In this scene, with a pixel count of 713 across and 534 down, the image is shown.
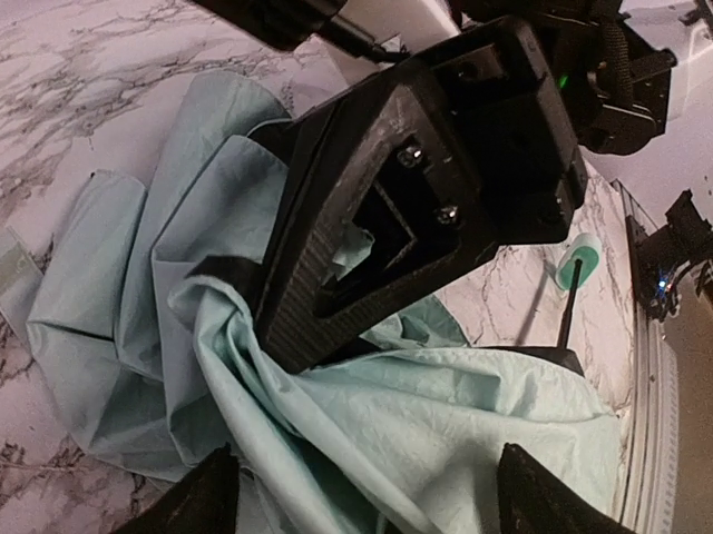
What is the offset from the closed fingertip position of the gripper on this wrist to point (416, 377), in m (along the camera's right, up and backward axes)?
(0.013, 0.025, -0.007)

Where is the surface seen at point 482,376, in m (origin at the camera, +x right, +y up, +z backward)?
(0.034, -0.029, -0.100)

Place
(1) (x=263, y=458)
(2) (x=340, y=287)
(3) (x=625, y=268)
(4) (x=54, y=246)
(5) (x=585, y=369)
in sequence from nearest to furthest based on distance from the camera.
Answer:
(1) (x=263, y=458) < (2) (x=340, y=287) < (4) (x=54, y=246) < (5) (x=585, y=369) < (3) (x=625, y=268)

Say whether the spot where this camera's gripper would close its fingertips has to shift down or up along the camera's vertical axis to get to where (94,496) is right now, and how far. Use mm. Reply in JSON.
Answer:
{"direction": "down", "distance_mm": 41}

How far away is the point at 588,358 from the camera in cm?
28.2

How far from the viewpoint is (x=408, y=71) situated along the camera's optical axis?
9.1 cm

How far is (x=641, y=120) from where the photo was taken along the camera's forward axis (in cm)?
14.7

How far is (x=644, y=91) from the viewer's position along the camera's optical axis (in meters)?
0.145

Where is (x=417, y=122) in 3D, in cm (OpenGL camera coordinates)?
(1.4, 4.0, -9.3)

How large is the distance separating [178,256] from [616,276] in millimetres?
447

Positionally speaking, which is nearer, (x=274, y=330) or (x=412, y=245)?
(x=274, y=330)

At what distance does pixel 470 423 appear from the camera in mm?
91

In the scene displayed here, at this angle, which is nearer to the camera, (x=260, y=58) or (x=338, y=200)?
(x=338, y=200)

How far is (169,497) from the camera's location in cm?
6.5

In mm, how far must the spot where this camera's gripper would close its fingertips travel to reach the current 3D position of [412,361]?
33

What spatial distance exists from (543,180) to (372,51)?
68 mm

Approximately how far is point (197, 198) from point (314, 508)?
4.87 inches

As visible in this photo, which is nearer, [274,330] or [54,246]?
[274,330]

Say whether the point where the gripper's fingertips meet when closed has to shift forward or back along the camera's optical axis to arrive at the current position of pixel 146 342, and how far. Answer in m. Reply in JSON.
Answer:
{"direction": "forward", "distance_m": 0.040}

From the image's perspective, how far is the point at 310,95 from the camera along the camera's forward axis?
0.296 m

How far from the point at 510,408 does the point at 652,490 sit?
12.70 inches

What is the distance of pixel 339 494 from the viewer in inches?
3.06

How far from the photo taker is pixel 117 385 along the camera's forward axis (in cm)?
12.6

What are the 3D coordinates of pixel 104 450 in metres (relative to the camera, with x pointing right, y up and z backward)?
(-0.107, -0.072, -0.118)

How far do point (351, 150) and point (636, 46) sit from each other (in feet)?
0.641

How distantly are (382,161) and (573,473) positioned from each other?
11.0 centimetres

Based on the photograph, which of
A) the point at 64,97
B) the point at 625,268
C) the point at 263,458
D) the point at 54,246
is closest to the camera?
the point at 263,458
